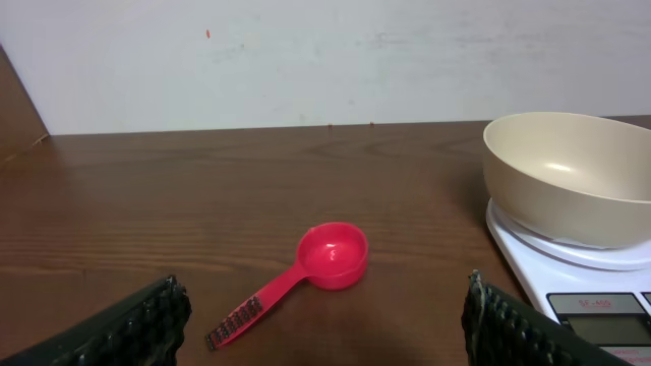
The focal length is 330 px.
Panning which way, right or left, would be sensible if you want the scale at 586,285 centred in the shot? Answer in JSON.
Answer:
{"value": "right"}
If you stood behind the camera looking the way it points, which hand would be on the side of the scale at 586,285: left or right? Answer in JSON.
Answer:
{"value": "right"}
